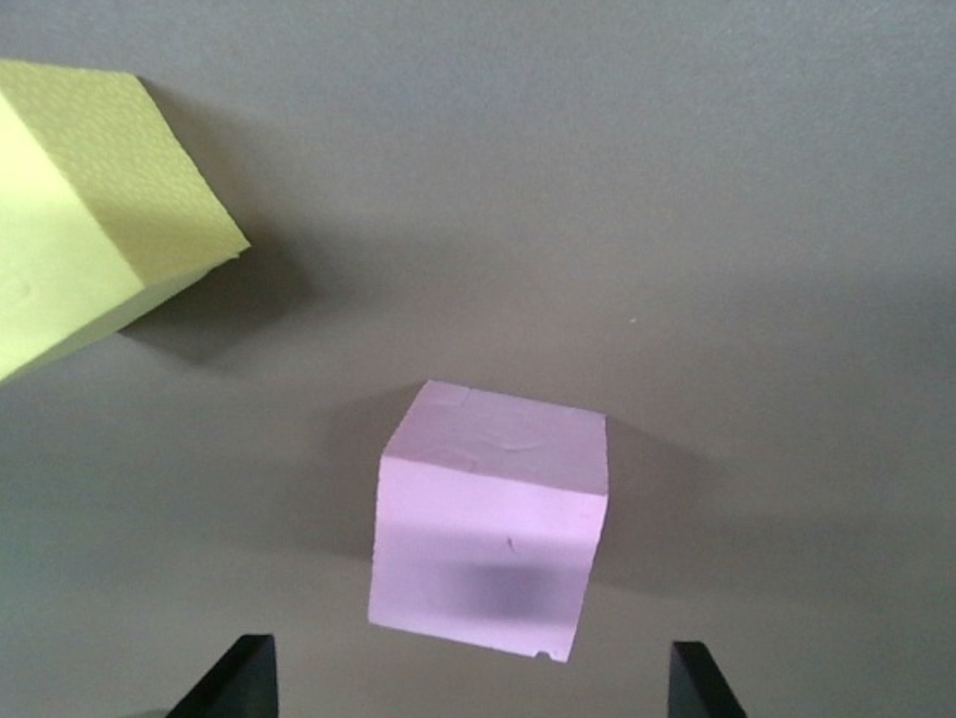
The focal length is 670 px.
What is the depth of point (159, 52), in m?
0.197
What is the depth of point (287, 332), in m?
0.229
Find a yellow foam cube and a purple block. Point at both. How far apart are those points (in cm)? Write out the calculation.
Yellow foam cube: at (90, 220), depth ~ 15.8 cm
Purple block: at (494, 478), depth ~ 17.5 cm
Gap in the image plane ~ 11.4 cm
Depth gap = 17.5 - 15.8 = 1.7 cm
Distance = sqrt(gap in the image plane**2 + depth gap**2) = sqrt(11.4**2 + 1.7**2) = 11.5 cm
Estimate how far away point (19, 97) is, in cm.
15.4
